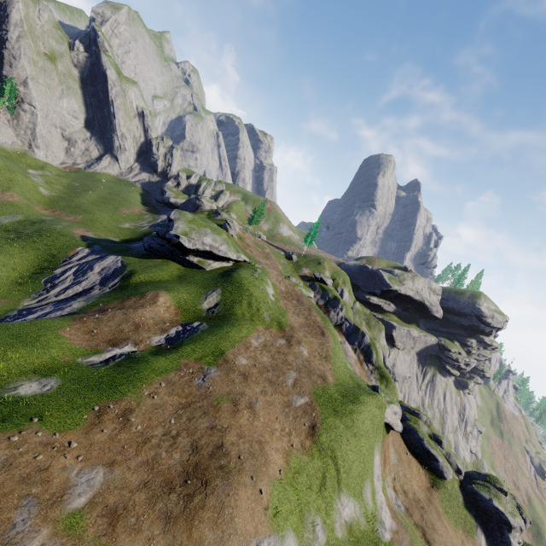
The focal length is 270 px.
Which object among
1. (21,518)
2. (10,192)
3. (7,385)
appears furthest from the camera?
(10,192)

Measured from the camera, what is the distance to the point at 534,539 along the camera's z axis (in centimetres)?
6316

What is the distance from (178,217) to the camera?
4056cm

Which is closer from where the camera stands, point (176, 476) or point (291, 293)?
point (176, 476)

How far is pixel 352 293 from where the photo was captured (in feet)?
211

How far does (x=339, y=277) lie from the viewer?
212 feet

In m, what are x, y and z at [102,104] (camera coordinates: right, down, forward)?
(-46.25, -45.79, 74.19)

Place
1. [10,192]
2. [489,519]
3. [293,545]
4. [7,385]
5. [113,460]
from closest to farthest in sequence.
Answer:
[113,460] < [293,545] < [7,385] < [489,519] < [10,192]

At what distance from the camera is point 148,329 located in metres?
26.7

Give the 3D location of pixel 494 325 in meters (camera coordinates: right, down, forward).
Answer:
(56.61, 13.42, 69.81)

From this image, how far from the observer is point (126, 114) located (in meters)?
75.9

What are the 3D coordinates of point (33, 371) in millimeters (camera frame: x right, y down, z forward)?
(-16121, 6638, 18391)

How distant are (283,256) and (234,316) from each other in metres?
34.3

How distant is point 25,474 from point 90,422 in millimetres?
3587

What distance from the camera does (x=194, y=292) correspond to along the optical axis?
33938 mm

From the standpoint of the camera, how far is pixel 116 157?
7456 cm

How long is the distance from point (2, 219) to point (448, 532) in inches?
2805

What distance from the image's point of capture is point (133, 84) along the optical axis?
257 ft

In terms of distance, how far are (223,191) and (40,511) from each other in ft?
232

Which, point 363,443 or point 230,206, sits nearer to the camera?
point 363,443

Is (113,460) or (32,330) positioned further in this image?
(32,330)

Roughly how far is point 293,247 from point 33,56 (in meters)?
77.4

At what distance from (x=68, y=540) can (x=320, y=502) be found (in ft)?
47.2
